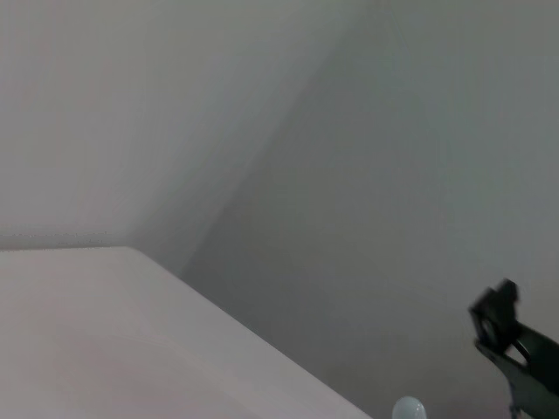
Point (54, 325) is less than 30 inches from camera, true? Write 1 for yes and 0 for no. 1
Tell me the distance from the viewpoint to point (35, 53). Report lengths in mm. 445 millimeters, roughly.
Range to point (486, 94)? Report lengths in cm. The camera is 91.1 centimeters from point (486, 94).
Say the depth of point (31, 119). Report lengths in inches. The camera is 19.1 inches from point (31, 119).
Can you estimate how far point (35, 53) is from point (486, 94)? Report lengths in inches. That's roughly 28.8 inches.
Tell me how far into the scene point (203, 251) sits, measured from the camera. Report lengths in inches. Its depth is about 39.5 inches.
